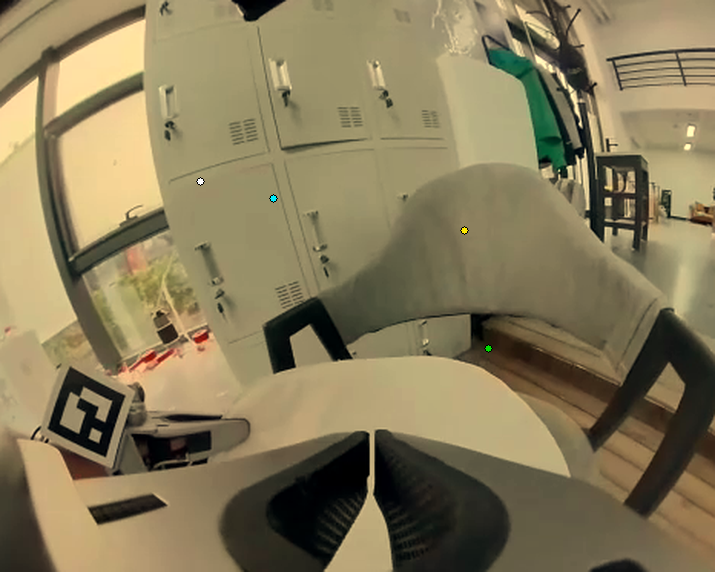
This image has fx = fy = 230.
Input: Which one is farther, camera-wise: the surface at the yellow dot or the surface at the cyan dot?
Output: the surface at the cyan dot
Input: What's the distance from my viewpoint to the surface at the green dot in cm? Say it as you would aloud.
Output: ninety-five centimetres
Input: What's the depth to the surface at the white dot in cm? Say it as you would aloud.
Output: fifty-one centimetres
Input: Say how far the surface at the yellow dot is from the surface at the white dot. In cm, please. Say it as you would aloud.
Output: sixty-two centimetres
